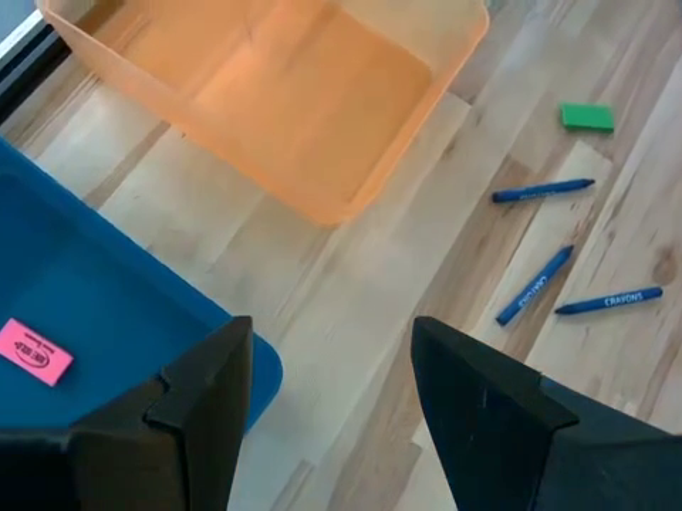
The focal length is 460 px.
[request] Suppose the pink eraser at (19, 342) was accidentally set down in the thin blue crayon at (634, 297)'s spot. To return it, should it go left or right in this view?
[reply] left
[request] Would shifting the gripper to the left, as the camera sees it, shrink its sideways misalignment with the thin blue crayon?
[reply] no
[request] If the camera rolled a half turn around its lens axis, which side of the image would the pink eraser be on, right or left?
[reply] right
